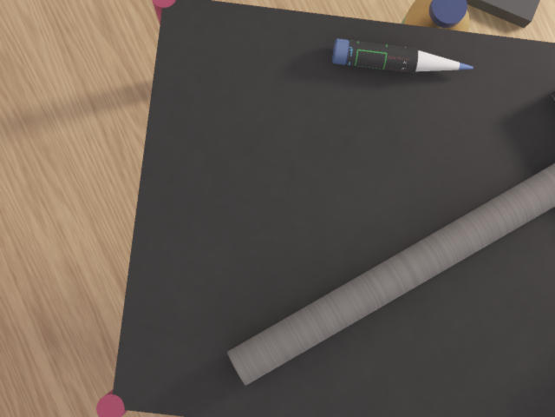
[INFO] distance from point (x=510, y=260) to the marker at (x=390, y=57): 160 millimetres
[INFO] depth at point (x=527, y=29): 900 millimetres
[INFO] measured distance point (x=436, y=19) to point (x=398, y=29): 145 millimetres
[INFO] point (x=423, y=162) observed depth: 618 millimetres
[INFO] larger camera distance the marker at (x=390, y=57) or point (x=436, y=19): point (x=436, y=19)
